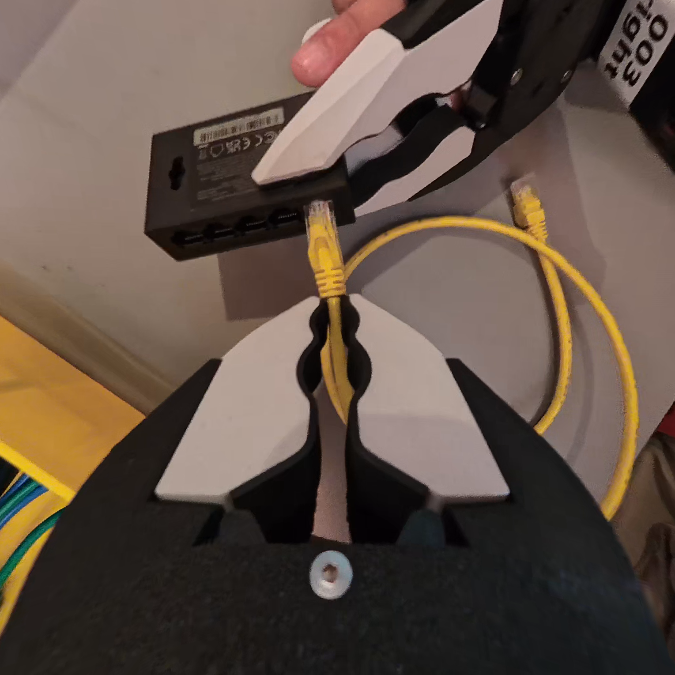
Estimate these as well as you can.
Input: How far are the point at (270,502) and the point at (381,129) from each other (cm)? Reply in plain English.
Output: A straight line from the point at (270,502) to the point at (381,129) would be 12.8 centimetres long.
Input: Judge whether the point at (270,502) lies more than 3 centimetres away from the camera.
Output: yep
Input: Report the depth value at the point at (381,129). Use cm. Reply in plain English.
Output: Along the camera's viewing axis, the point at (381,129) is 13.0 centimetres out.
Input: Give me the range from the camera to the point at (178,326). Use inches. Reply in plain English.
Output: Relative to the camera, the point at (178,326) sits at a depth of 8.9 inches.
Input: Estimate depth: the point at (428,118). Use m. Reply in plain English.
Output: The point at (428,118) has a depth from the camera of 0.158 metres.
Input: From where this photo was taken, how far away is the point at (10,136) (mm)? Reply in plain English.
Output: The estimated depth of the point at (10,136) from the camera is 216 millimetres.
